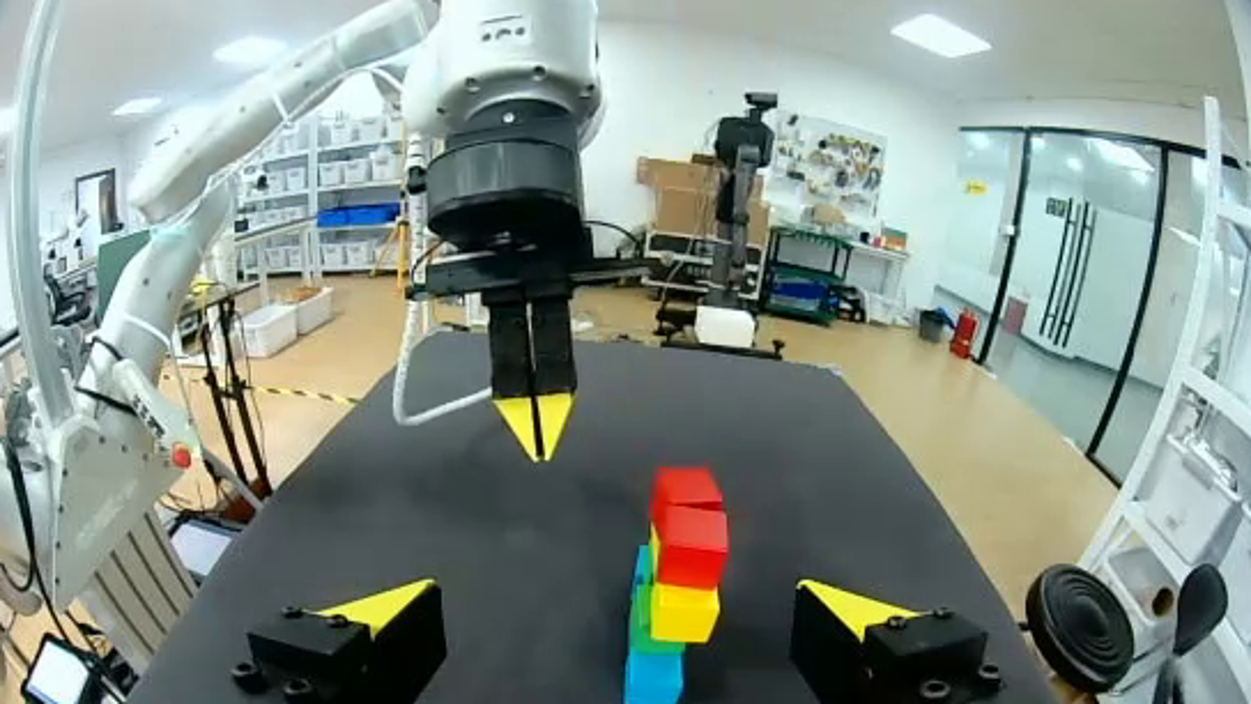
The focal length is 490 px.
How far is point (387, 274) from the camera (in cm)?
411.9
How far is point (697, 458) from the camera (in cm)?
50.1
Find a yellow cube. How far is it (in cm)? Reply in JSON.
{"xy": [684, 613], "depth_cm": 22.5}
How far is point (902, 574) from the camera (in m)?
0.36
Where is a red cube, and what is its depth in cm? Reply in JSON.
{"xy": [691, 532], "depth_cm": 22.7}
